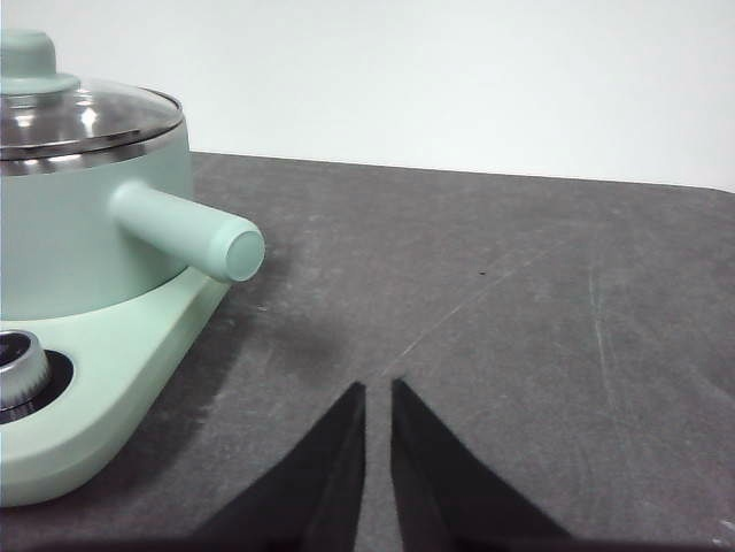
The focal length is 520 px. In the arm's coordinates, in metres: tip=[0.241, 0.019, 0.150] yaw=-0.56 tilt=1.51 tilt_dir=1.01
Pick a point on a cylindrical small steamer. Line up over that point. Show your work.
Cylindrical small steamer: at (93, 242)
Spot straight below the gripper: below the image
Gap right in the image ≈ -0.147 m
Gap up in the image ≈ 0.151 m
Image right, in the arm's axes = (cos(yaw), sin(yaw)) = (cos(-0.56), sin(-0.56)) = (0.847, -0.531)
Image up, in the arm's axes = (-sin(yaw), cos(yaw)) = (0.531, 0.847)
Move = gap right * image right + gap up * image up = -0.147 * (0.847, -0.531) + 0.151 * (0.531, 0.847) = (-0.044, 0.206) m
Goal = tip + move = (0.241, 0.019) + (-0.044, 0.206) = (0.197, 0.225) m
Distance to move = sqrt((-0.044)^2 + 0.206^2) = 0.211 m
Lined up already (within 0.02 m)? 0.211 >= 0.02, so no
